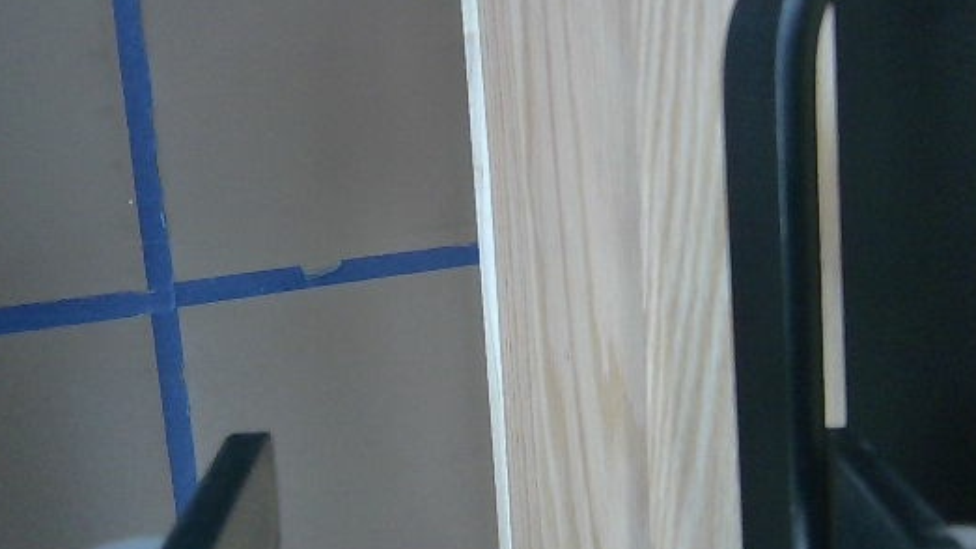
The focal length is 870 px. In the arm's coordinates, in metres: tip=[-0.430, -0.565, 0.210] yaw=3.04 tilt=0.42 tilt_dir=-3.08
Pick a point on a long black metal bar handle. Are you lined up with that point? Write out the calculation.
Long black metal bar handle: pixel (769, 71)
Spot straight below the gripper: (303, 281)
Gap right in the picture ≈ 0.020 m
Gap up in the picture ≈ 0.067 m
Picture right, in the arm's axes = (cos(yaw), sin(yaw)) = (cos(3.04), sin(3.04)) = (-0.995, 0.101)
Picture up, in the arm's axes = (-sin(yaw), cos(yaw)) = (-0.101, -0.995)
Move = gap right × picture right + gap up × picture up = 0.020 × (-0.995, 0.101) + 0.067 × (-0.101, -0.995) = (-0.027, -0.065) m
Target = tip + move = (-0.430, -0.565) + (-0.027, -0.065) = (-0.457, -0.630) m
Distance to move = √((-0.027)² + (-0.065)²) = 0.070 m
Lined up (within 0.02 m)? 0.070 ≥ 0.02, so no
